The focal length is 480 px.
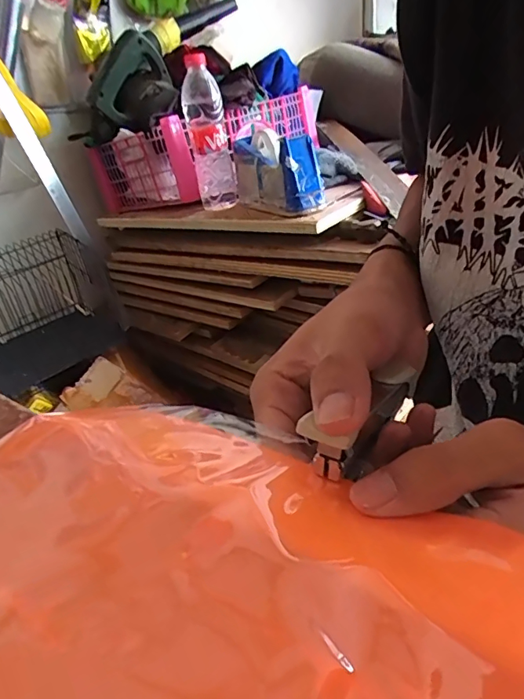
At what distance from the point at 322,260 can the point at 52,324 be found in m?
0.528

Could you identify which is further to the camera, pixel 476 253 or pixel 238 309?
pixel 238 309

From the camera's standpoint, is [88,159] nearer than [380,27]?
Yes

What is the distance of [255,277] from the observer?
785 mm

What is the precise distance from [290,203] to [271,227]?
1.76 inches

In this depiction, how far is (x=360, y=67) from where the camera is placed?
106.8 cm

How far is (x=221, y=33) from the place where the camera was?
3.467 ft

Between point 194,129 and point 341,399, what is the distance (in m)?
0.683

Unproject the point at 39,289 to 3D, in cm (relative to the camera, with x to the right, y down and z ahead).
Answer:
(-37.3, -10.1, 80.6)

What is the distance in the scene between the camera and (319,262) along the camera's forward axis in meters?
0.687

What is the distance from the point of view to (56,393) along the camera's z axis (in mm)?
783

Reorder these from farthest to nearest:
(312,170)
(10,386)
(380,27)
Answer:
(380,27)
(10,386)
(312,170)

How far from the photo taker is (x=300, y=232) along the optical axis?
678 mm

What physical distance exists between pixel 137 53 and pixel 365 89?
51.3cm

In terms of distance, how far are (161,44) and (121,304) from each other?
1.636ft

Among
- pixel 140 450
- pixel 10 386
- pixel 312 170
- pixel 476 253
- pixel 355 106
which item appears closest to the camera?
pixel 140 450

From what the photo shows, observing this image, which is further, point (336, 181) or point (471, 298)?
point (336, 181)

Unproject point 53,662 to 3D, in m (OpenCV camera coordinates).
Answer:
(-0.052, 0.078, 0.120)

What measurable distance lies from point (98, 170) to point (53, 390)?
439 mm

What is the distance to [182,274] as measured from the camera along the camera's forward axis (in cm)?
88.9

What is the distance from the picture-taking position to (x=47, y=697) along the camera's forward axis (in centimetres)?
11.3

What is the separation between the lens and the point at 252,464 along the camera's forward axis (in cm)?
18.5

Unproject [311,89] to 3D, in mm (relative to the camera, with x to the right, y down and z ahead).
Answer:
(104, -539, 997)
